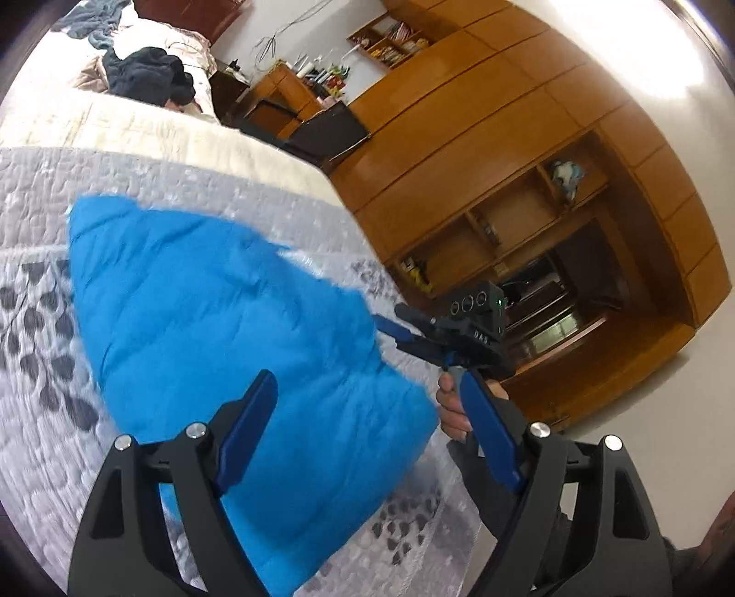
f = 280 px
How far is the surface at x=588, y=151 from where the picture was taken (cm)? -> 110 cm
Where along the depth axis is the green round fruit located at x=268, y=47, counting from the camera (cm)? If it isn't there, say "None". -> None
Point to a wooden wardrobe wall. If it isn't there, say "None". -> x=506, y=161
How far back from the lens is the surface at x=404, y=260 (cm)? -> 163 cm
